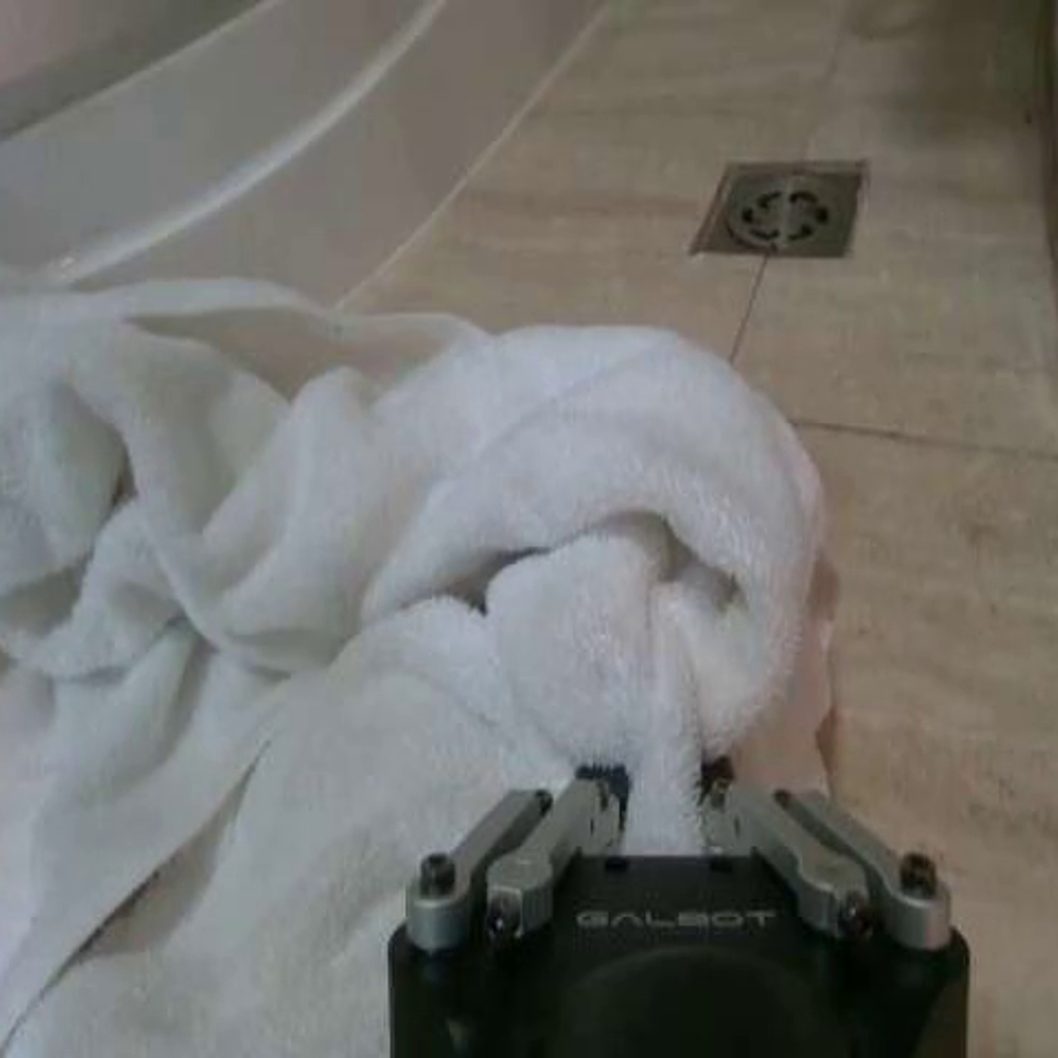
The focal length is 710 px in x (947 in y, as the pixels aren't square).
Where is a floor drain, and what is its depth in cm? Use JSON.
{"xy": [772, 208], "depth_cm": 50.6}
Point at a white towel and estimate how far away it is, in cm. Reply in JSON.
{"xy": [322, 578], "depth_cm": 28.6}
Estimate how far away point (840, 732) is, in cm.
27.9
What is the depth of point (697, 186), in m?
0.54
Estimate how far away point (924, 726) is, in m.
0.27
